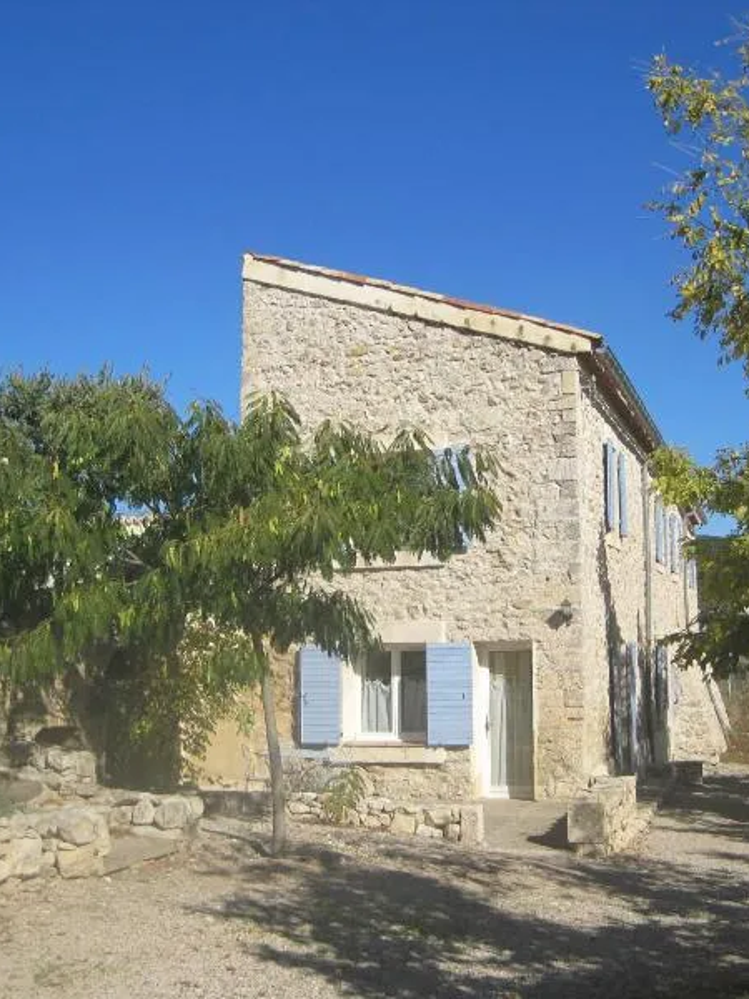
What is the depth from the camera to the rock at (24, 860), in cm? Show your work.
Opposite edges: (24, 837), (23, 878)
True span across the line of sight ≈ 28.1 cm
Span in the image = √((24 - 23)² + (878 - 837)²) = 41 px
Focal length ≈ 1200 px
Depth = focal length · true span / span in the image = 1200 · 28.1 / 41 = 822.4 cm
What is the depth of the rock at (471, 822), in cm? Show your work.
Opposite edges: (471, 803), (471, 846)
True span across the line of sight ≈ 40.9 cm
Span in the image = 846 - 803 = 43 px
Depth = focal length · true span / span in the image = 1200 · 40.9 / 43 = 1141.4 cm
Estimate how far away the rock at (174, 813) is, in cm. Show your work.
Opposite edges: (154, 817), (191, 817)
True span across the line of sight ≈ 30.3 cm
Span in the image = 191 - 154 = 37 px
Depth = focal length · true span / span in the image = 1200 · 30.3 / 37 = 982.7 cm
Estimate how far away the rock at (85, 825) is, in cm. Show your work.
Opposite edges: (55, 829), (109, 829)
True span across the line of sight ≈ 38.9 cm
Span in the image = 109 - 55 = 54 px
Depth = focal length · true span / span in the image = 1200 · 38.9 / 54 = 864.4 cm
